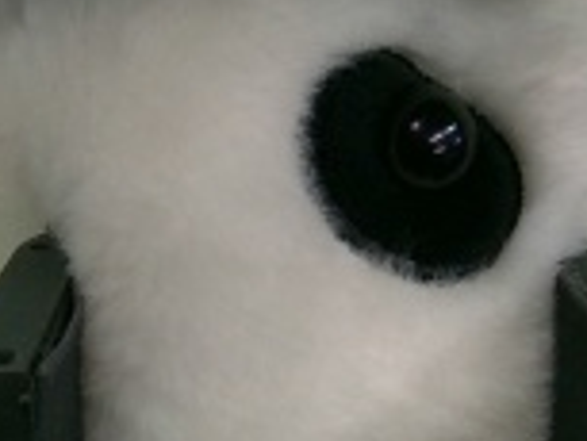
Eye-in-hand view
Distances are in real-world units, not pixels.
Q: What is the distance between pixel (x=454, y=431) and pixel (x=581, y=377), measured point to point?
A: Roughly 2.6 centimeters.
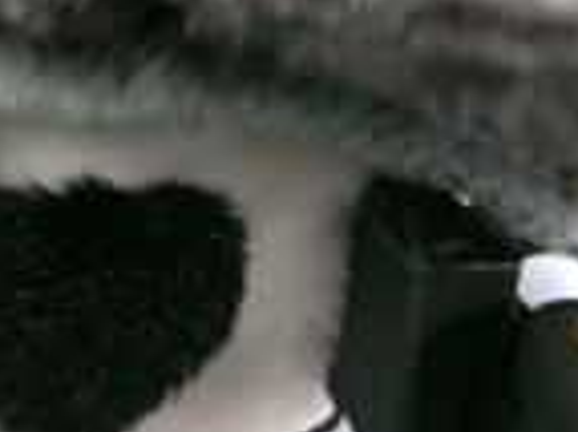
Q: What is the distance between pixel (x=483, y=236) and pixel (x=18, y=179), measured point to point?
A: Roughly 4.6 centimeters.
